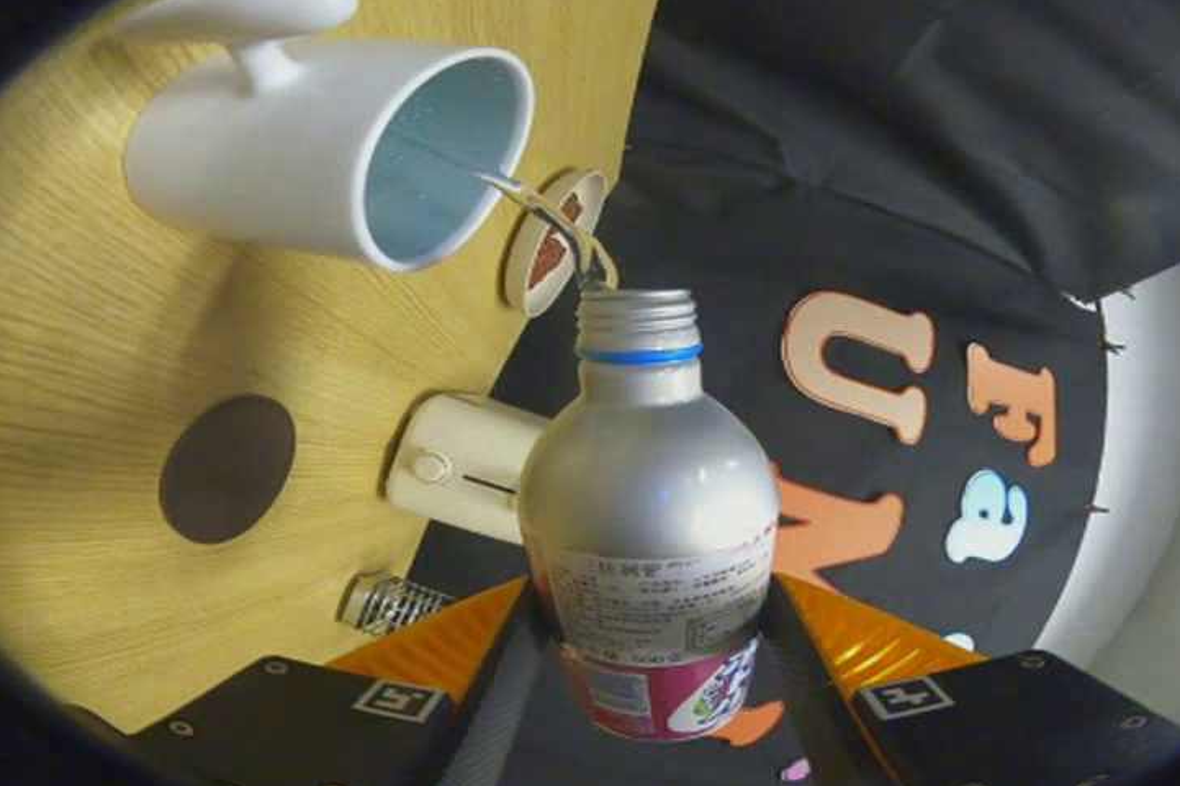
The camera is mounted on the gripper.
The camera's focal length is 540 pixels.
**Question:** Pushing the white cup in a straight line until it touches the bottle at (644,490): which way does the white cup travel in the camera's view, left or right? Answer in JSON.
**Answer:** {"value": "right"}

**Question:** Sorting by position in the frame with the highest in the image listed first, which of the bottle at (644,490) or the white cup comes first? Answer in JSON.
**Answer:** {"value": "the white cup"}

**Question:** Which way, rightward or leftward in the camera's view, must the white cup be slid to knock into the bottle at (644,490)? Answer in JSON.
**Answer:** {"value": "rightward"}

